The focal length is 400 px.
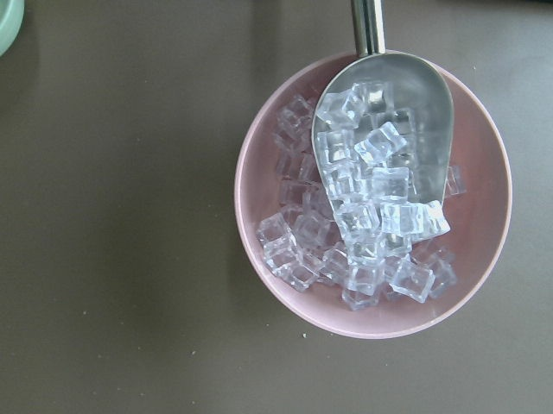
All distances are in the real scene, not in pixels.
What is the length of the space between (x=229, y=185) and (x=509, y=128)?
284 millimetres

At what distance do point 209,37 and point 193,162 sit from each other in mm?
113

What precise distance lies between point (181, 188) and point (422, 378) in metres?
0.286

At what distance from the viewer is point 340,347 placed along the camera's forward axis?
0.368 meters

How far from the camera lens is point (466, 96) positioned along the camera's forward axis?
0.287 meters

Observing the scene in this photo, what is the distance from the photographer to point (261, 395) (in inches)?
14.00

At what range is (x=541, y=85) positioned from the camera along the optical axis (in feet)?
1.330

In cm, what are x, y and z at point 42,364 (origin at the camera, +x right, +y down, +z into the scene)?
(-19.4, 13.2, 32.9)

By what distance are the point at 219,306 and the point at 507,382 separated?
0.294 metres

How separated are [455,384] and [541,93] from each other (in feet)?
0.995

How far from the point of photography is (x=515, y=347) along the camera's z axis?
39.4 cm

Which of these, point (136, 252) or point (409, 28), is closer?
point (136, 252)

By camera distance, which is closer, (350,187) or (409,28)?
(350,187)

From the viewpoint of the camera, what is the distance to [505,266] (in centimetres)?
39.5

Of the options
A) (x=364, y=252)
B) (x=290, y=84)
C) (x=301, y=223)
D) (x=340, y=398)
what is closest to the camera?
(x=290, y=84)

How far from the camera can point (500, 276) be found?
1.292 ft

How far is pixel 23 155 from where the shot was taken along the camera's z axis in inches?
13.02

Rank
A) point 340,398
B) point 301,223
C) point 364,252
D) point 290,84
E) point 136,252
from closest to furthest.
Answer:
point 290,84 < point 364,252 < point 301,223 < point 136,252 < point 340,398

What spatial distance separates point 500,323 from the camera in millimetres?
392

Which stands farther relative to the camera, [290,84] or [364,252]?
[364,252]

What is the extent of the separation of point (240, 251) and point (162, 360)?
0.377 feet

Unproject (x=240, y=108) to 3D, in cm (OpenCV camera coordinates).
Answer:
(-3.3, -8.8, 35.9)

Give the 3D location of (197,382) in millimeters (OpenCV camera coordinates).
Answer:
(-70, 154, 348)
